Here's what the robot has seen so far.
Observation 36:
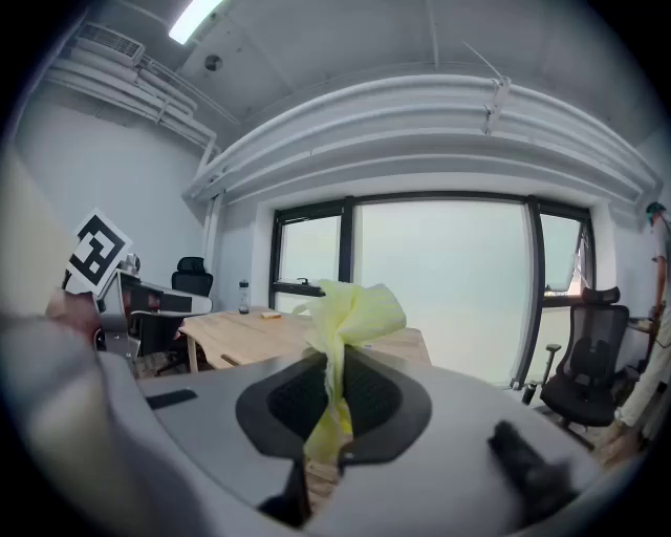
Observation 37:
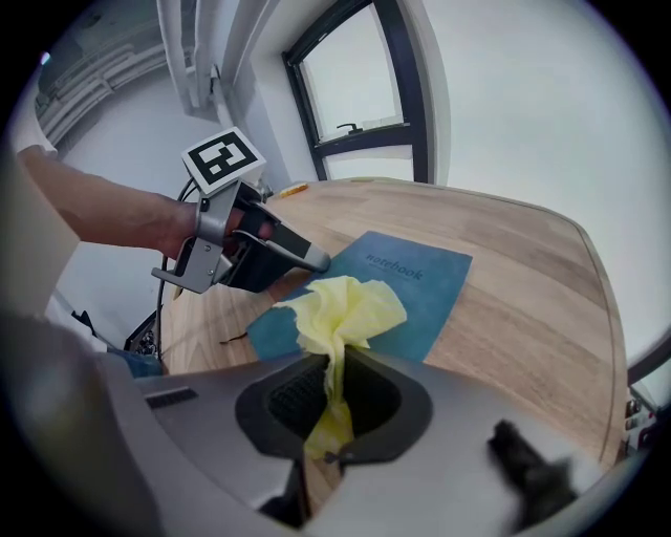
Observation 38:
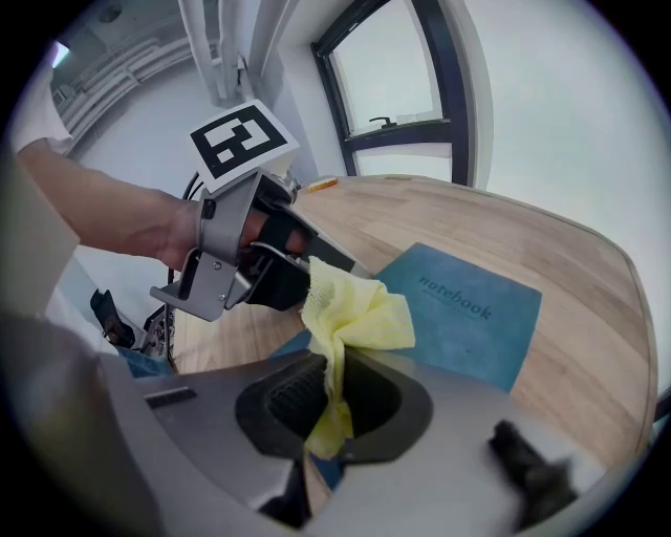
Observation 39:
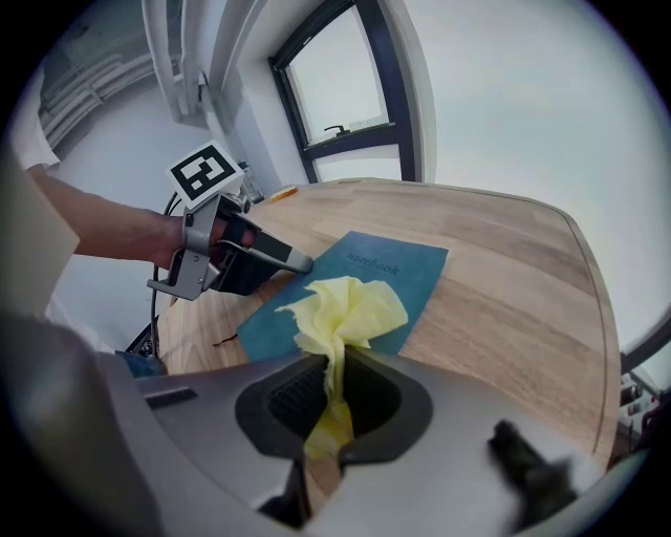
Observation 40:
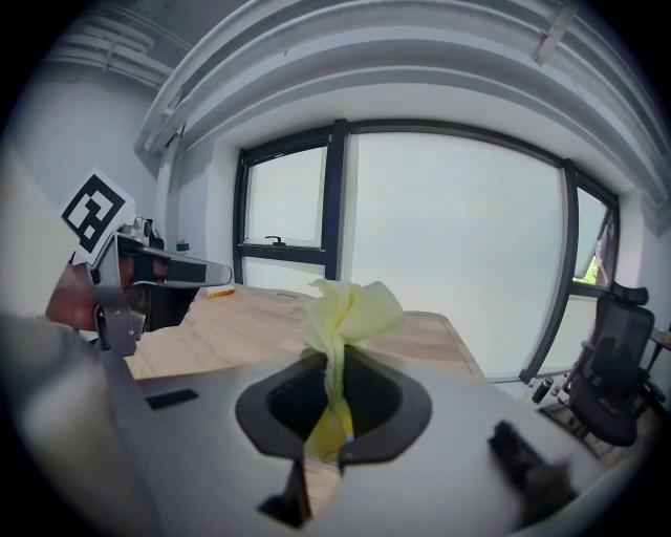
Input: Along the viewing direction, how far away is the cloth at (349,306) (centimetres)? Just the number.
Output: 10.6
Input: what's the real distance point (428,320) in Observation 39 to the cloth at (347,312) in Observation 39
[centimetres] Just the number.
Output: 7.5
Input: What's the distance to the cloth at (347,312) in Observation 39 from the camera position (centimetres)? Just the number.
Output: 10.5
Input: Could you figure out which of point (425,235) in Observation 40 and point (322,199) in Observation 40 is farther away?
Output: point (322,199) in Observation 40
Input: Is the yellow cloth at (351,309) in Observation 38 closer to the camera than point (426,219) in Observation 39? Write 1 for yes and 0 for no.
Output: 1
